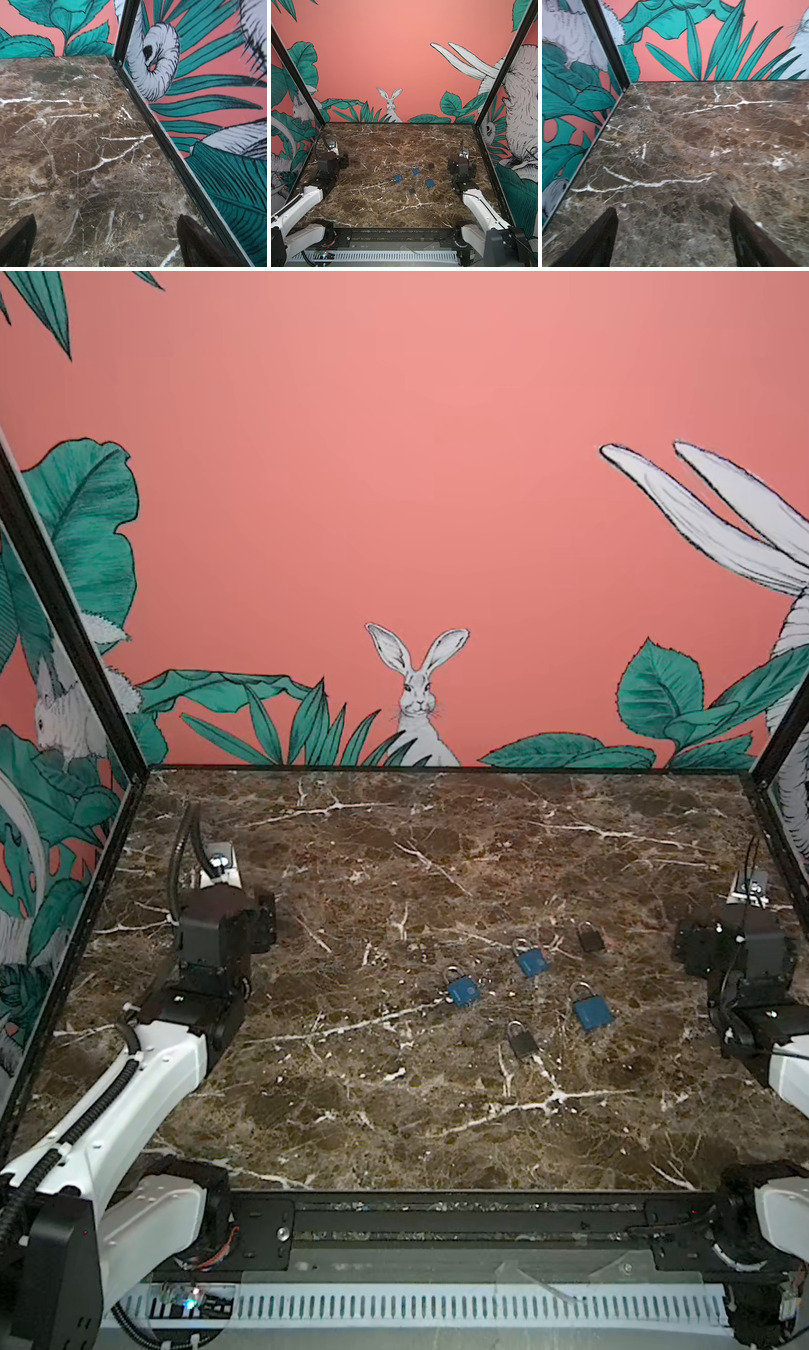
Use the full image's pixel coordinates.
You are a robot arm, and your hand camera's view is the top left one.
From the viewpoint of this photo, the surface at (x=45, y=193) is 20.2 centimeters away.
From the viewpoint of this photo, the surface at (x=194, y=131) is 34.6 centimeters away.
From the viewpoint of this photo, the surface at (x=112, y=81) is 40.0 centimeters away.
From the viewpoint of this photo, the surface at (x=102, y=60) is 44.3 centimeters away.
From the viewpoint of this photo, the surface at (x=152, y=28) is 39.5 centimeters away.
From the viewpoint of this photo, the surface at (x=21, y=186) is 19.5 centimeters away.
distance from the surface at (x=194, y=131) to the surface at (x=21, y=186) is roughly 33.6 centimeters
